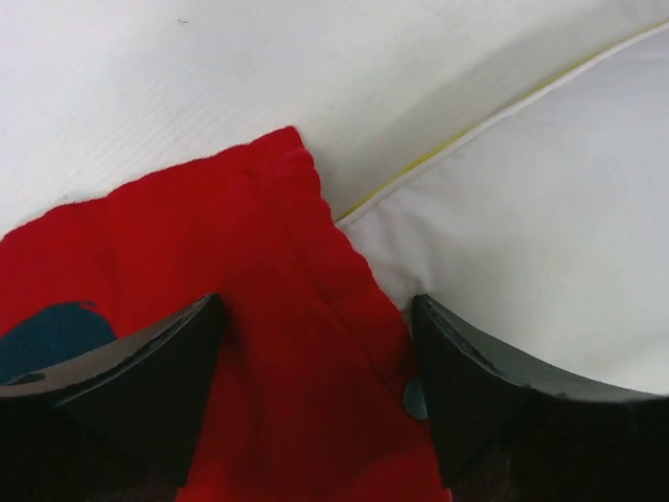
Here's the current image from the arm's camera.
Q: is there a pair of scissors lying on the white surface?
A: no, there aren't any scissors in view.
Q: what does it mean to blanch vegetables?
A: boil them briefly, then cool in ice water
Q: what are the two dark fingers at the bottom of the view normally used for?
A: they're used for gripping and picking things up.
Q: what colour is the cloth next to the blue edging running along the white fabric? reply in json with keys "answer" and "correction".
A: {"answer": "red", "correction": "the edging along the white fabric is yellow and white, not blue"}
Q: distance between the red hem @ (261, 272) and the spot @ (544, 231) (cm)?
A: 11.5 cm.
